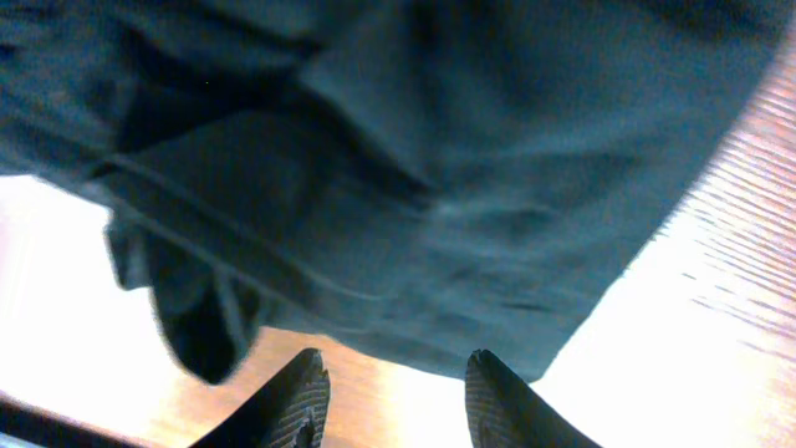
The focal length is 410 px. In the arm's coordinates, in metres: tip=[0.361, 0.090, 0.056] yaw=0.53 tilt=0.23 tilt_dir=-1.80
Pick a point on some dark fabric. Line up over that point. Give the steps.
Dark fabric: at (391, 173)
Spot straight below the gripper: (413, 272)
Error right in the image ≈ -0.007 m
Error up in the image ≈ 0.033 m
Image right, in the arm's axes = (cos(yaw), sin(yaw)) = (cos(0.53), sin(0.53)) = (0.863, 0.506)
Image up, in the arm's axes = (-sin(yaw), cos(yaw)) = (-0.506, 0.863)
Move = error right × image right + error up × image up = -0.007 × (0.863, 0.506) + 0.033 × (-0.506, 0.863) = (-0.023, 0.025) m
Goal = tip + move = (0.361, 0.090) + (-0.023, 0.025) = (0.338, 0.115) m
Distance to move = √((-0.023)² + 0.025²) = 0.034 m
Lined up before moving (within 0.02 m)? 0.034 ≥ 0.02, so no
